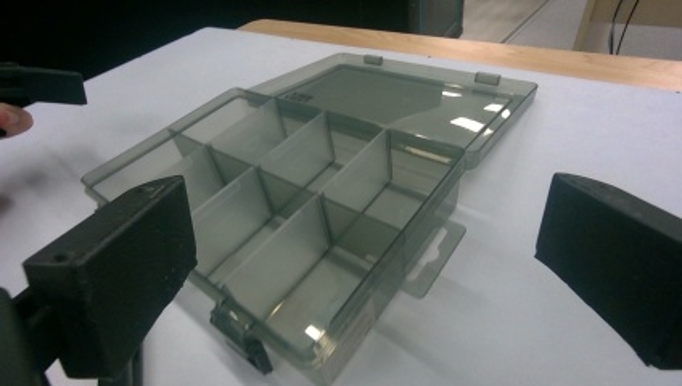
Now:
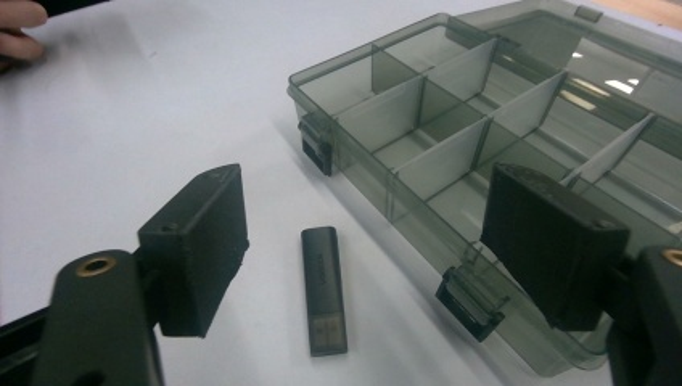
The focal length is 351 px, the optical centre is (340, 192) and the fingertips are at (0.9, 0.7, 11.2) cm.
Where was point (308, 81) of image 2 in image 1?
[104, 177]
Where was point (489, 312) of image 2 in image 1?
[243, 344]
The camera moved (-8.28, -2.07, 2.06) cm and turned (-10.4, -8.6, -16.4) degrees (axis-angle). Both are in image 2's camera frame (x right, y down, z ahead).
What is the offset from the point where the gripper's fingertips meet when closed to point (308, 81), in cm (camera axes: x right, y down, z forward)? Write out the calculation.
Match in image 1: (104, 177)
Lens distortion: small
With the camera's turn undone = (104, 177) rotated by (10.4, 8.6, 16.4) degrees = (188, 60)
Parallax in x = 188 - 308 = -120 px
Pixels from centre = 188 - 340 = -152 px
Depth = (focal length · move right - pixels from centre · move ahead) / parallax = (351 · (-8.28) - (-152) · 2.06) / (-120) = (-2906.28 - (-313.12)) / (-120) = -2593.16 / (-120) = 21.6 cm
Right of the camera = (x - centre x) · depth / focal length = (308 - 340) · 21.6 / 351 = -2.0 cm
Down from the camera = (y - centre y) · depth / focal length = (81 - 192) · 21.6 / 351 = -6.8 cm
Offset = (right, down, depth) - fingertips = (-2.0, -6.8, 21.6) - (0.9, 0.7, 11.2) = (-2.9, -7.5, 10.4) cm
Would the fingertips close on that exact spot? no
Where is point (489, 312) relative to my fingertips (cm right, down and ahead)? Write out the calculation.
Match in image 1: (243, 344)
Lens distortion: small
With the camera's turn undone = (243, 344) rotated by (10.4, 8.6, 16.4) degrees = (274, 247)
Parallax in x = 274 - 489 = -215 px
Pixels from centre = 274 - 340 = -66 px
Depth = (focal length · move right - pixels from centre · move ahead) / parallax = (351 · (-8.28) - (-66) · 2.06) / (-215) = (-2906.28 - (-135.96)) / (-215) = -2770.32 / (-215) = 12.9 cm
Right of the camera = (x - centre x) · depth / focal length = (489 - 340) · 12.9 / 351 = 5.5 cm
Down from the camera = (y - centre y) · depth / focal length = (312 - 192) · 12.9 / 351 = 4.4 cm
Offset = (right, down, depth) - fingertips = (5.5, 4.4, 12.9) - (0.9, 0.7, 11.2) = (4.6, 3.7, 1.7) cm
Would the fingertips close on that exact spot? no
